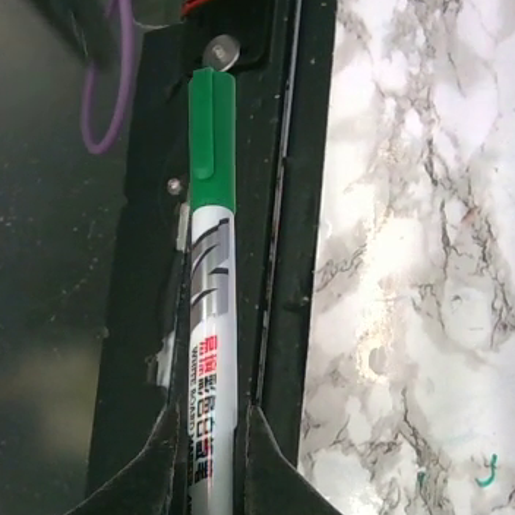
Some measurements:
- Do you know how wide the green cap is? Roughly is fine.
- Close to 0.01 metres.
